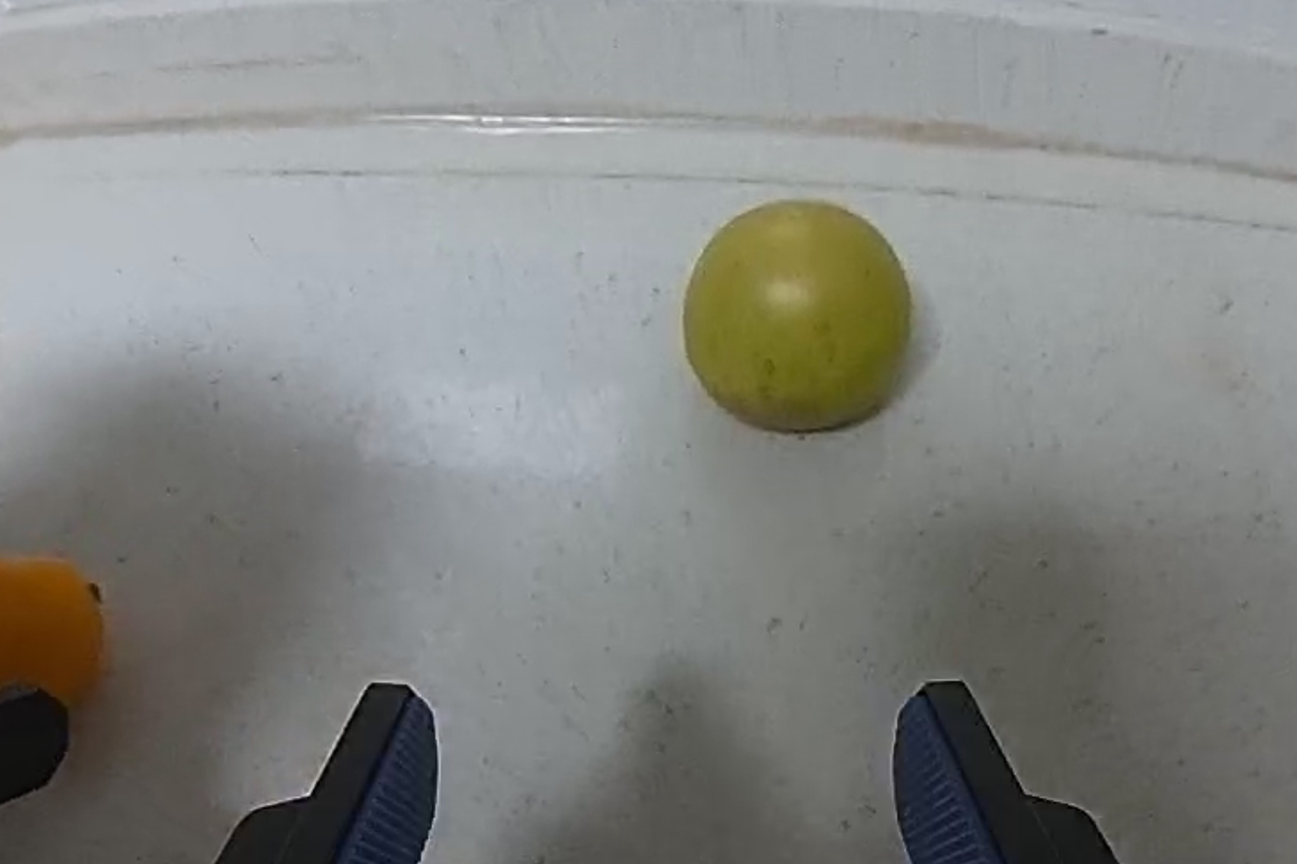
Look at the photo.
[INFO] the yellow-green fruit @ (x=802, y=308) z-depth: 8 inches.
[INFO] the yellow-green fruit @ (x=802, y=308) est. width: 2 inches.
